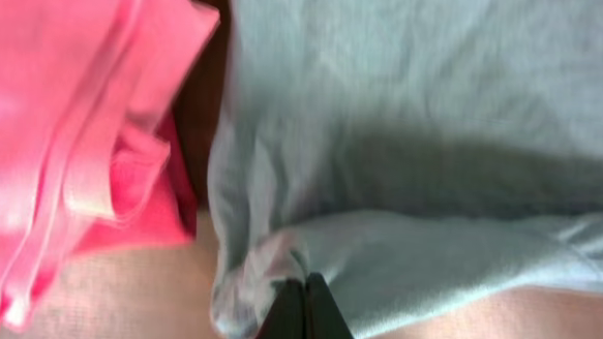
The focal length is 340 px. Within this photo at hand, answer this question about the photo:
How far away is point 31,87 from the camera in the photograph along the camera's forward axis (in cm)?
12.5

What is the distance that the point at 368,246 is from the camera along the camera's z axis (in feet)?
0.612

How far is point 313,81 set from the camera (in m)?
0.188

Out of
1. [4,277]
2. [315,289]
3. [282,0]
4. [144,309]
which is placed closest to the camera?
[315,289]

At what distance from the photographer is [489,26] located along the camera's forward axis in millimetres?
182

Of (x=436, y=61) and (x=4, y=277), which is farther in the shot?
(x=436, y=61)

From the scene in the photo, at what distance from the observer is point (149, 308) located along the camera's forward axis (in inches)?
8.93

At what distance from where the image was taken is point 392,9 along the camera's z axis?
0.180m

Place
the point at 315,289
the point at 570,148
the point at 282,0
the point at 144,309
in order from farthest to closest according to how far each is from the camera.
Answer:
the point at 144,309, the point at 570,148, the point at 282,0, the point at 315,289

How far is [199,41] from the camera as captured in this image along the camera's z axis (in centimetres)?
16.6

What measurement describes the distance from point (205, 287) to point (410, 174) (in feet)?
0.497

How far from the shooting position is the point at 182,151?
0.656ft

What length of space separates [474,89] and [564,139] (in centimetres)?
6.5

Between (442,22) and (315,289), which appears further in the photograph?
(442,22)

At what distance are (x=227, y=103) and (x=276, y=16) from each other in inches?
2.13

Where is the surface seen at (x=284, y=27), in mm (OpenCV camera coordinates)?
(-9, -76, 181)

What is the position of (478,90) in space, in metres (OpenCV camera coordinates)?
(0.102, -0.045, 0.191)

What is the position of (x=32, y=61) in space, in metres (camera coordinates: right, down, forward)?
(-0.099, -0.040, 0.125)

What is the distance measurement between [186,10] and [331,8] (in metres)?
0.074

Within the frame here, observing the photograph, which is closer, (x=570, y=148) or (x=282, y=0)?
(x=282, y=0)

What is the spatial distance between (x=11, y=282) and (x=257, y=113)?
130 millimetres

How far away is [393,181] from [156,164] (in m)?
0.131

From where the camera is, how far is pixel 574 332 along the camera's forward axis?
0.233m
